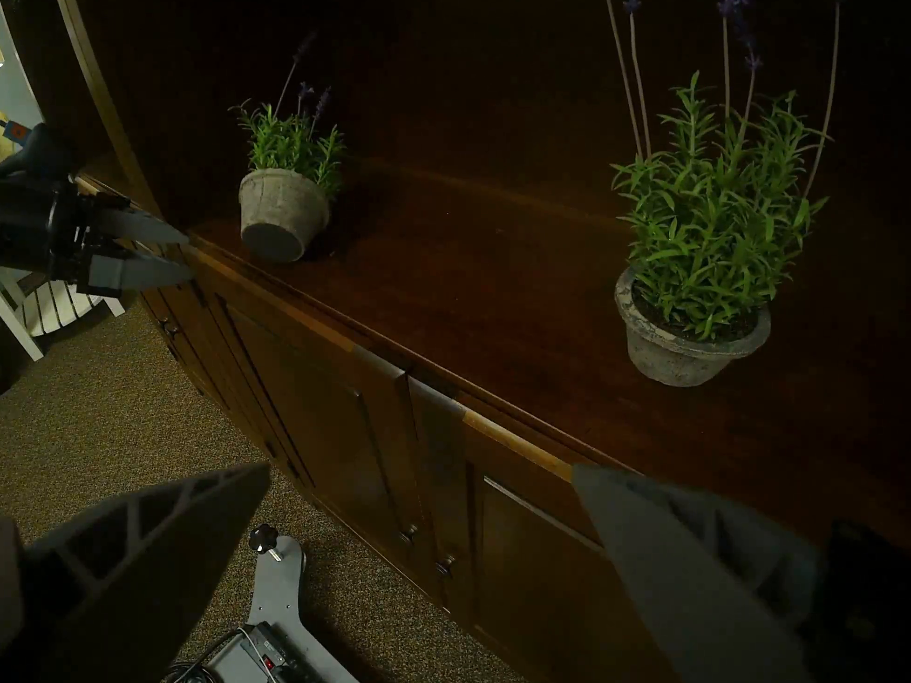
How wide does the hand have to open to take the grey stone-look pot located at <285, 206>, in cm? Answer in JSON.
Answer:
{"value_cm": 9.0}
